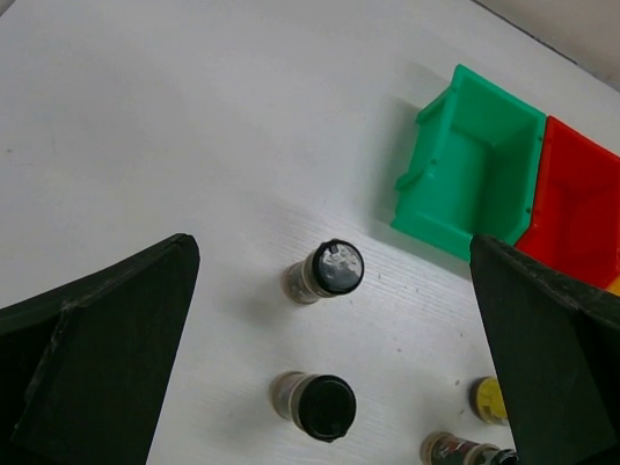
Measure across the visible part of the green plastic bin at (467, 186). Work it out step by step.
True span ≈ 18.1 cm
Opposite edges: (447, 250), (499, 88)
Apparent span = √((499 - 447)² + (250 - 88)²) = 170 px
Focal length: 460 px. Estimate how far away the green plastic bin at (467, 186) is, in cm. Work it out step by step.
Distance = focal length · true span / apparent span = 460 · 18.1 / 170 = 49.0 cm
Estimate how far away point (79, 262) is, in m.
0.367
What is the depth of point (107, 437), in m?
0.095
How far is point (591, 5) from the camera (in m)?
0.619
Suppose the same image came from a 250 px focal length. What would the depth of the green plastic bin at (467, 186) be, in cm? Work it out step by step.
Distance = focal length · true span / apparent span = 250 · 18.1 / 170 = 26.6 cm
